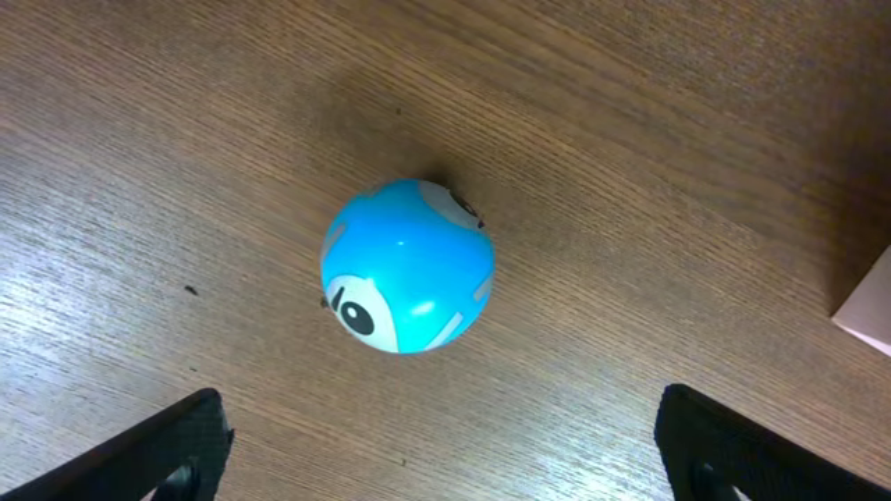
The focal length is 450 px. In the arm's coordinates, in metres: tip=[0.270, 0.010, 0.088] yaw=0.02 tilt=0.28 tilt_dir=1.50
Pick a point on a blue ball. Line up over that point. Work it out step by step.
Blue ball: at (405, 265)
Where the gripper would land: (440, 331)
Offset right in the picture ≈ -0.011 m
Offset up in the picture ≈ 0.022 m
Picture right, in the arm's axes = (cos(yaw), sin(yaw)) = (cos(0.02), sin(0.02)) = (1.000, 0.020)
Picture up, in the arm's axes = (-sin(yaw), cos(yaw)) = (-0.020, 1.000)
Move = offset right × picture right + offset up × picture up = -0.011 × (1.000, 0.020) + 0.022 × (-0.020, 1.000) = (-0.011, 0.022) m
Target = tip + move = (0.270, 0.010) + (-0.011, 0.022) = (0.259, 0.032) m
Distance to move = √((-0.011)² + 0.022²) = 0.025 m
Lined up before the move (within 0.02 m)? 0.025 ≥ 0.02, so no
